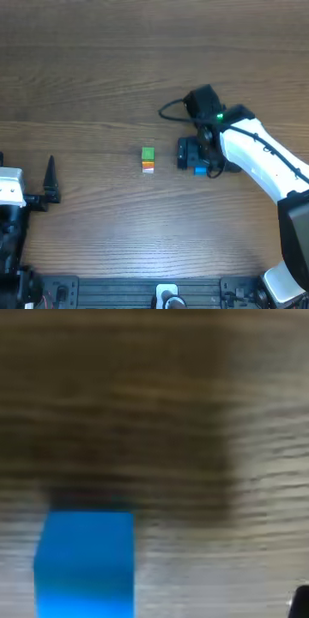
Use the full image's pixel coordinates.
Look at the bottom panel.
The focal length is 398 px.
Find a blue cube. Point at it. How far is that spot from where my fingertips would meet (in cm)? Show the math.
Where the fingertips would meet: at (111, 606), depth ≈ 9.9 cm
Blue cube: at (85, 576), depth ≈ 9.9 cm
Forward = object depth - fingertip depth = 9.9 - 9.9 = 0.0 cm
Right of the fingertips ≈ -0.6 cm
Down from the fingertips ≈ -0.7 cm
Straight-line distance = √(forward² + right² + down²) = √(0.0² + (-0.6)² + (-0.7)²) = 0.9 cm
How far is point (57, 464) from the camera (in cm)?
11.5
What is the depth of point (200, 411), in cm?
10.7
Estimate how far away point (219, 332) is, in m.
0.099
